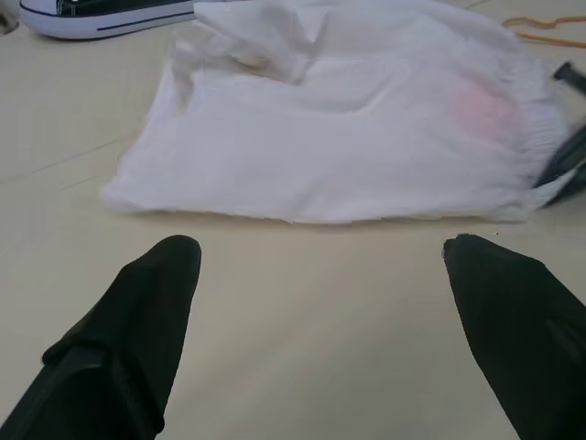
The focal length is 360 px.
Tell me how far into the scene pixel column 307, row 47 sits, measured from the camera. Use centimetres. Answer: 32.1 centimetres
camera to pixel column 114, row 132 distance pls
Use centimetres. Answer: 31.0 centimetres
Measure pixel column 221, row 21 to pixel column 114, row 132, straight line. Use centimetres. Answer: 13.0 centimetres
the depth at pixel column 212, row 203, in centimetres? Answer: 24.7 centimetres
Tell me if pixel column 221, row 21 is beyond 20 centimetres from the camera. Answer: yes
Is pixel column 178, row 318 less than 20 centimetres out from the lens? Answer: yes
